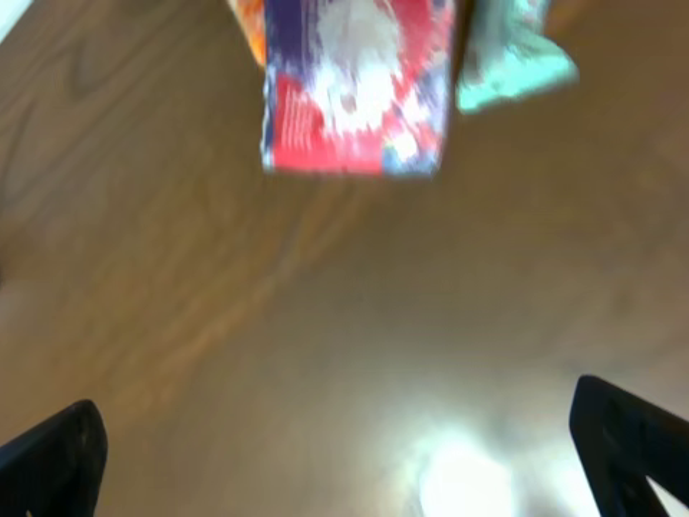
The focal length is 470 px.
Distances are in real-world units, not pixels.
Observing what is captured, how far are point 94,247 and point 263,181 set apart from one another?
172 millimetres

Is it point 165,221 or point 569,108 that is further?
point 165,221

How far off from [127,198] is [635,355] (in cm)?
42.0

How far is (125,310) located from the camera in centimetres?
40.8

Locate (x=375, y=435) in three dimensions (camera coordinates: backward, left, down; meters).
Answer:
(-0.375, -0.024, 0.142)

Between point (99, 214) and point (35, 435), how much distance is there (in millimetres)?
379

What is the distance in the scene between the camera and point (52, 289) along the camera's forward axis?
420 millimetres

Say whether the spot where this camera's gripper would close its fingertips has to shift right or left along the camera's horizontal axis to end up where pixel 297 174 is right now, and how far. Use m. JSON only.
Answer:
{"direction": "left", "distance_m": 0.033}

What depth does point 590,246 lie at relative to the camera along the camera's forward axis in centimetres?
33.8

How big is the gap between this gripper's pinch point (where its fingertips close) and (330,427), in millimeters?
305

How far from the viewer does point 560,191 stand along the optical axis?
339 mm

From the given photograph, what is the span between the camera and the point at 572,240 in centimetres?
34.0

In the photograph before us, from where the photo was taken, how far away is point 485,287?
35.3 centimetres

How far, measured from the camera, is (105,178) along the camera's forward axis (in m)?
0.40

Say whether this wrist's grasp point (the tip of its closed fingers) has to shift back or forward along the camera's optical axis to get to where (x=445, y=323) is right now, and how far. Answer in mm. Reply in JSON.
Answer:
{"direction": "forward", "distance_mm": 265}

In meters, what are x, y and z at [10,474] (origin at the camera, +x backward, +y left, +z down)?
(-0.067, 0.050, 0.032)

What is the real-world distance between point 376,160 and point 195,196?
0.545 ft

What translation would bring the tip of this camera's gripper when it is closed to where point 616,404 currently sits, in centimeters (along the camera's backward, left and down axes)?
(1.3, -5.1, -0.9)

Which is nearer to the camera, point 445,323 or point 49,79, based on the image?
point 445,323

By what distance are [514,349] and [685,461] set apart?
11.74 inches

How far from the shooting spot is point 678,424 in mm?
72

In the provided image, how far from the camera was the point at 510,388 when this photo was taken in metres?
0.35

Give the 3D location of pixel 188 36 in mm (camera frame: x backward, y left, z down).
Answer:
(-380, 130, -185)

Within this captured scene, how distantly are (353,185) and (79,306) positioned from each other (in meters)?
0.28
